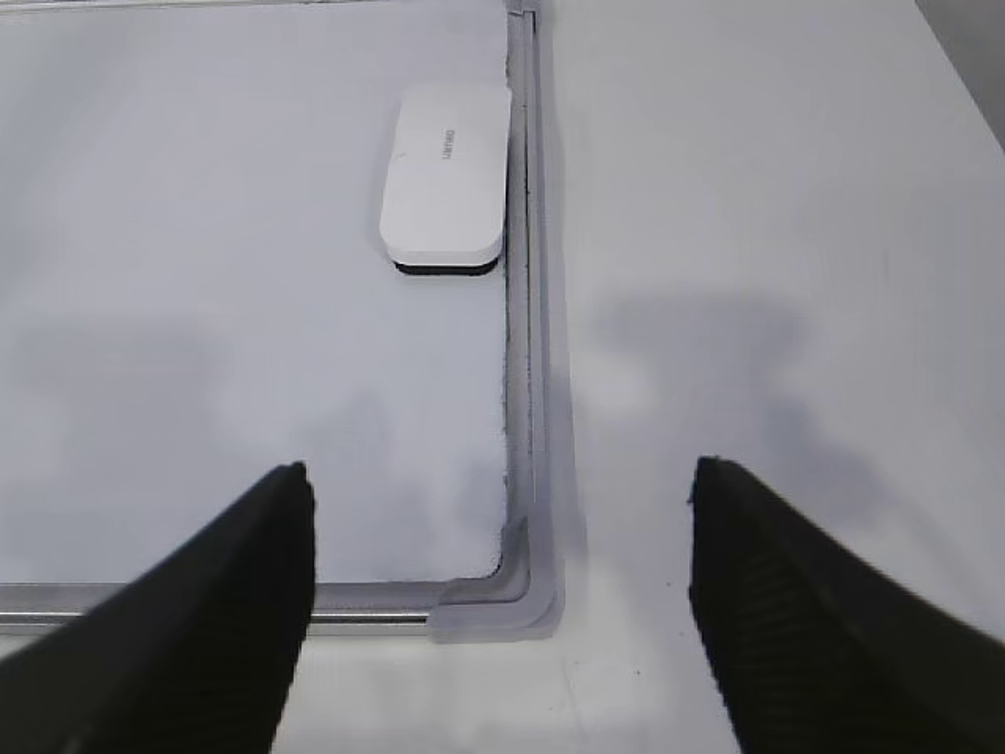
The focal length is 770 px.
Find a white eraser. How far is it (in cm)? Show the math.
Location: (445, 189)
Endpoints: (387, 174), (507, 181)
Span in pixels = sqrt((507 - 387)^2 + (181 - 174)^2) = 120 px
Physical span: about 6.1 cm
Depth = focal length * physical span / span in pixels = 770 * 6.1 / 120 = 39.1 cm
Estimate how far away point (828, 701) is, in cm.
7.6
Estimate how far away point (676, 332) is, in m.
0.38
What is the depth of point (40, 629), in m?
0.29
